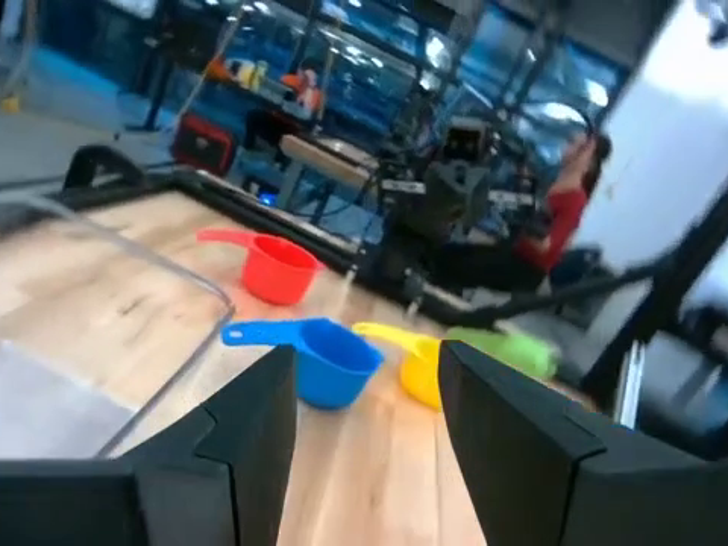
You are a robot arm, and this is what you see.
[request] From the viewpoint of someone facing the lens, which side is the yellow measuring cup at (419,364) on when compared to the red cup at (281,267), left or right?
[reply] left
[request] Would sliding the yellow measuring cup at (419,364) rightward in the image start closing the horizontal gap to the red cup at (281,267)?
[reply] no
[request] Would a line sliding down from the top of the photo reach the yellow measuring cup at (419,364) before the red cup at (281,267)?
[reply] no
